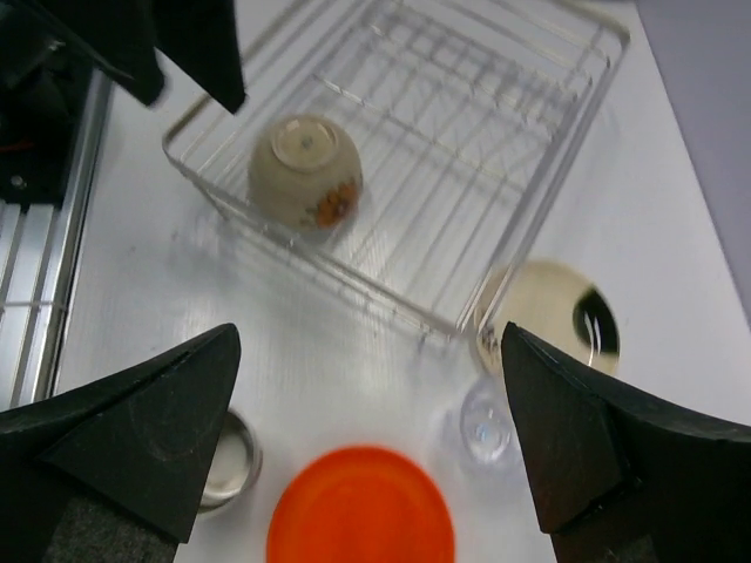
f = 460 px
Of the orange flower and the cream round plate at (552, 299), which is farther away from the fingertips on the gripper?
the cream round plate
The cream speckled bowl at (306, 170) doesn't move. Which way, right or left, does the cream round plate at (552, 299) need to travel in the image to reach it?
left
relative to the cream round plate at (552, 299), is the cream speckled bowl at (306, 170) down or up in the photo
up
